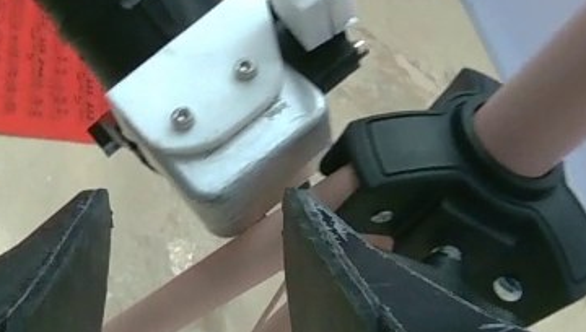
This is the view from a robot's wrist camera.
Q1. Say the depth of the spot at pixel x=529, y=70. Round it. Use a full sentence.
A1. In camera coordinates, the spot at pixel x=529, y=70 has a depth of 6 inches.

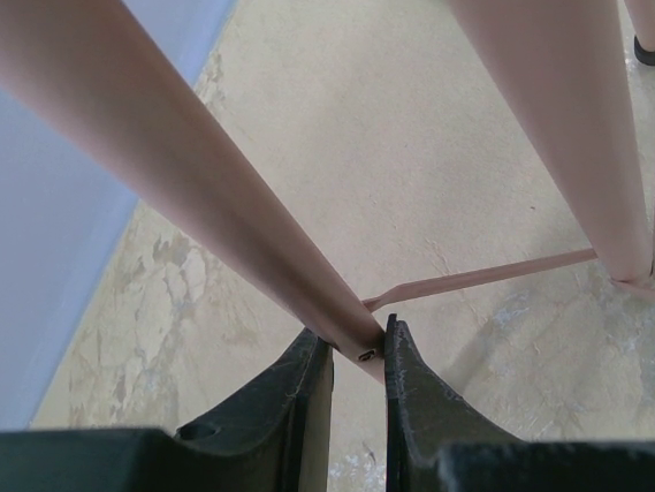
Q2. Say the depth of the spot at pixel x=532, y=315. Round it. Use a full sentence.
A2. In camera coordinates, the spot at pixel x=532, y=315 has a depth of 10 inches.

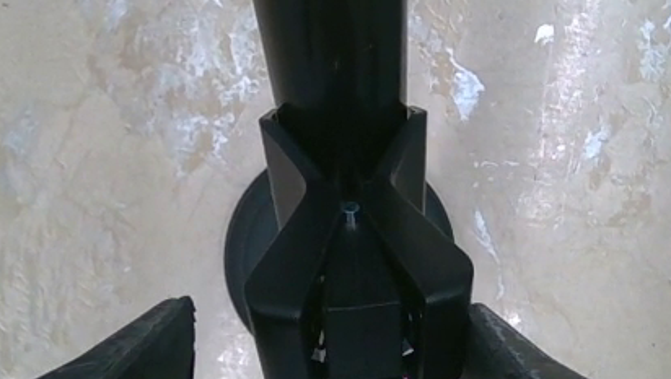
Q3. Say the depth of the spot at pixel x=578, y=165. Round it. Use a full sentence.
A3. In camera coordinates, the spot at pixel x=578, y=165 has a depth of 13 inches.

